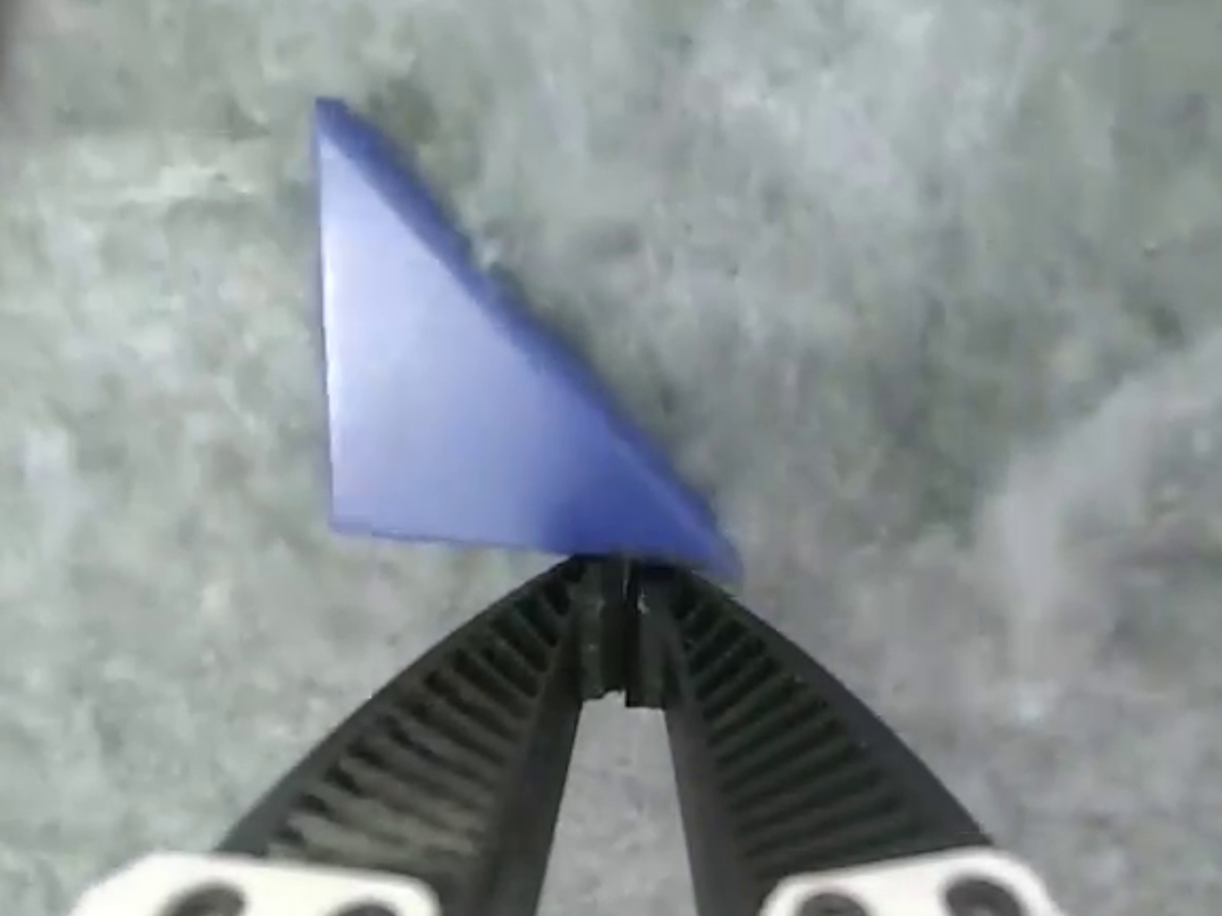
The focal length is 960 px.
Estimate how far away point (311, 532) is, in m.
0.125
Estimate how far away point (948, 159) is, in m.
0.110
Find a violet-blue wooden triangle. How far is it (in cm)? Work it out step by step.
Pixel: (456, 410)
Edges: (331, 515), (544, 322)
Span in pixels = √((544 − 331)² + (515 − 322)²) = 287 px
True span ≈ 3.6 cm
Distance from the camera = focal length × true span / span in pixels = 960 × 3.6 / 287 = 12.0 cm
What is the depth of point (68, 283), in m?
0.114
